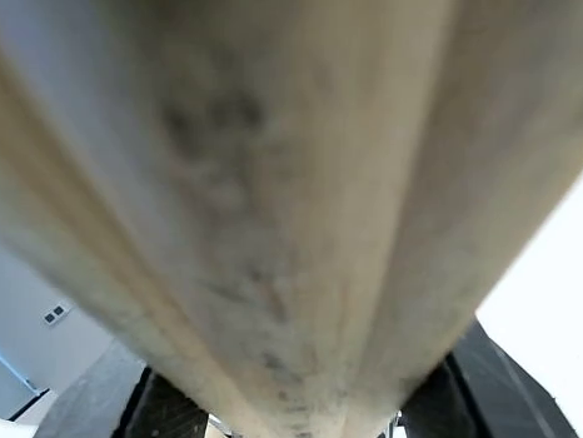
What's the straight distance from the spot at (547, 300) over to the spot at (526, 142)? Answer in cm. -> 48.1cm
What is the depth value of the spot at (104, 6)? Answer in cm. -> 2.8cm
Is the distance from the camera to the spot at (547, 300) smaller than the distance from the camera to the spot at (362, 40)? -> no
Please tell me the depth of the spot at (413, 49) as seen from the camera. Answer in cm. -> 2.9cm
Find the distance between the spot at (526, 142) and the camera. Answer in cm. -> 3.3cm
